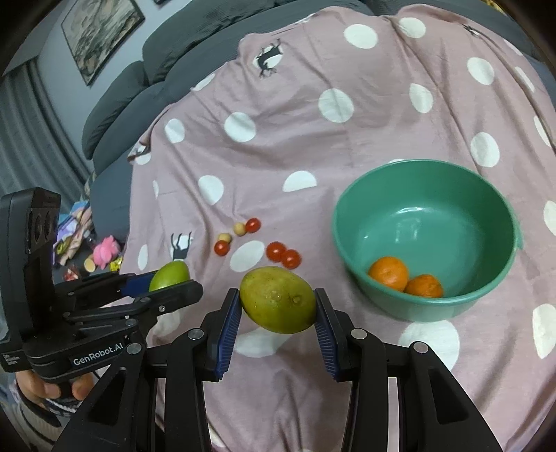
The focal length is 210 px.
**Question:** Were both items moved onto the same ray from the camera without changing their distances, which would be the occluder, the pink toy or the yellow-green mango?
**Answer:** the yellow-green mango

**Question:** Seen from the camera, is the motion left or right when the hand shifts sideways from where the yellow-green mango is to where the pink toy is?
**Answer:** left

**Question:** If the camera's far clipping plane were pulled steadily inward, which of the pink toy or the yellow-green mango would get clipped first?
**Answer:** the pink toy

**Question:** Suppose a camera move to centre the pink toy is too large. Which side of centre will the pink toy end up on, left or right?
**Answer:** right

